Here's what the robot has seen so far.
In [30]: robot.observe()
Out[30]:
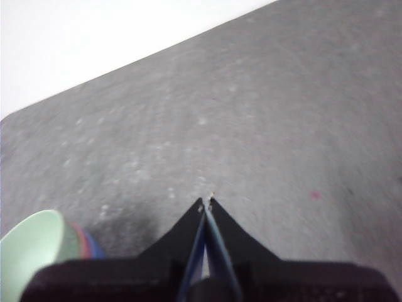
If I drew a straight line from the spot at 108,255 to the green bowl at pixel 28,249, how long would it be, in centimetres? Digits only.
10.2

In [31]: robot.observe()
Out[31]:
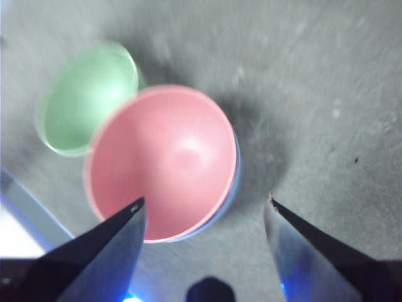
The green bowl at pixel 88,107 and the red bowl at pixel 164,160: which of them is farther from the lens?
green bowl

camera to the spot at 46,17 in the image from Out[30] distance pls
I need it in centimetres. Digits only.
72.7

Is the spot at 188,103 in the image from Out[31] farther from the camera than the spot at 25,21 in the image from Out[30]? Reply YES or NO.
NO

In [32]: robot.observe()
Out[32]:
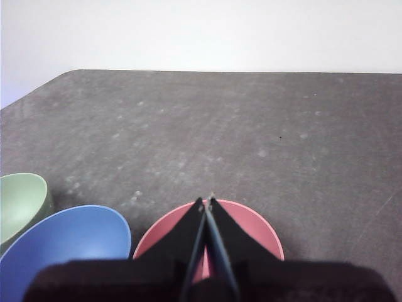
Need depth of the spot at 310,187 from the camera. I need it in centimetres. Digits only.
42.3

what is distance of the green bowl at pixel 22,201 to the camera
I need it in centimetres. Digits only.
44.7

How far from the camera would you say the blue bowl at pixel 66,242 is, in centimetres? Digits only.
36.9

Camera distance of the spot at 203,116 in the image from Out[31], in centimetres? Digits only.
30.5

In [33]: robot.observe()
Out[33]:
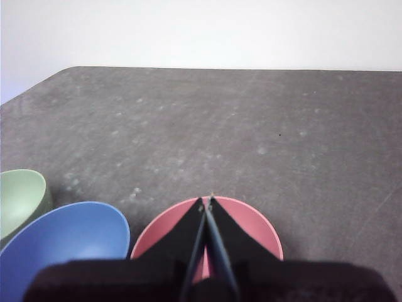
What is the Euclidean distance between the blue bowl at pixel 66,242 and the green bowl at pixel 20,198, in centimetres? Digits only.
14.2

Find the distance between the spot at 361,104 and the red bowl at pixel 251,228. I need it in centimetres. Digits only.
40.2

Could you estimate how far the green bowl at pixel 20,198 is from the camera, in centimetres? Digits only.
44.6

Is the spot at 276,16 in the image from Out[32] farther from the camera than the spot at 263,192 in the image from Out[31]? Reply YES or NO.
YES

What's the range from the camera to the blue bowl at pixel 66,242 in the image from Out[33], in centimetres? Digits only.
36.8

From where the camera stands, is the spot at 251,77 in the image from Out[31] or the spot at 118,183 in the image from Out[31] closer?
spot at 118,183 in the image from Out[31]

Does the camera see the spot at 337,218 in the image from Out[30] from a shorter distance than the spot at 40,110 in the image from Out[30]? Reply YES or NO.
YES

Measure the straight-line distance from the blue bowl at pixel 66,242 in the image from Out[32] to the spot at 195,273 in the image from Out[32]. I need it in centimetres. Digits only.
33.5

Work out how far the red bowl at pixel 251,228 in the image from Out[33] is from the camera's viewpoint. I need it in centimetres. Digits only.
32.1

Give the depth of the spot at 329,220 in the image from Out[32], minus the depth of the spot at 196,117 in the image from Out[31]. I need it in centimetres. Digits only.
6.1

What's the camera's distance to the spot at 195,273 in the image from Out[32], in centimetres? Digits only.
9.5

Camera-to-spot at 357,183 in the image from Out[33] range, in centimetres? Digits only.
41.1

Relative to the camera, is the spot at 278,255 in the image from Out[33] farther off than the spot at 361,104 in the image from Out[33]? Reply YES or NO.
NO

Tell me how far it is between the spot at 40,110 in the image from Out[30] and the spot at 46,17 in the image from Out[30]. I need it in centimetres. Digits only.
27.9

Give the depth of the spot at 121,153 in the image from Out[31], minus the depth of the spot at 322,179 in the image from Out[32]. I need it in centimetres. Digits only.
-11.6

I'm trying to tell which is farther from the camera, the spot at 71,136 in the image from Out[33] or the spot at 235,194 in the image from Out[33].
spot at 71,136 in the image from Out[33]

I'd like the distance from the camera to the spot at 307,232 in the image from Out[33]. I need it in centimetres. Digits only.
36.2

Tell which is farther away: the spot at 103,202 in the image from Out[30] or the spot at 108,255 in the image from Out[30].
spot at 103,202 in the image from Out[30]

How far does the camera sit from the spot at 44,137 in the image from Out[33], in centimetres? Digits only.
64.5

